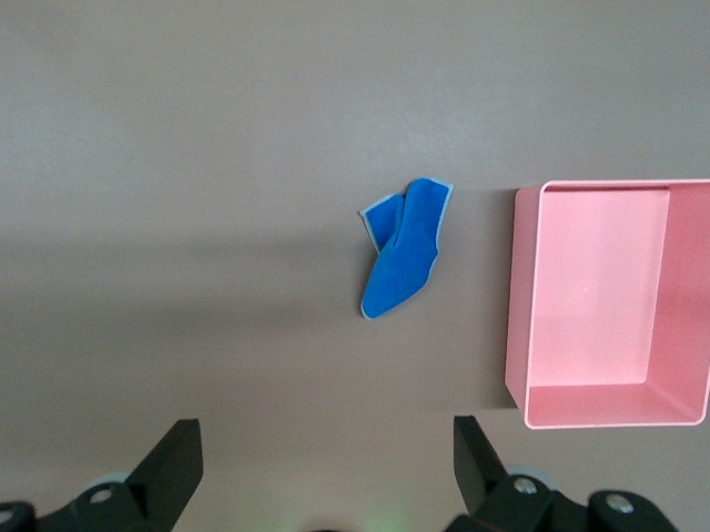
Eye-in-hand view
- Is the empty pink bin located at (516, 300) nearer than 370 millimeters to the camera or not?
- no
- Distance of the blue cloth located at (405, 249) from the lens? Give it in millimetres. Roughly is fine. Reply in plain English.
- About 602 millimeters.
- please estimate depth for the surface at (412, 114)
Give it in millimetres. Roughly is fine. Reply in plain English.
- Depth: 581 millimeters.
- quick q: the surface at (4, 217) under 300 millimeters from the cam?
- no
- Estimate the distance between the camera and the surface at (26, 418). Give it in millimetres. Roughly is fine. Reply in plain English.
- Close to 661 millimeters.
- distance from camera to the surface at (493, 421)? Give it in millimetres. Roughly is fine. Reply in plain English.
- Looks like 672 millimeters.
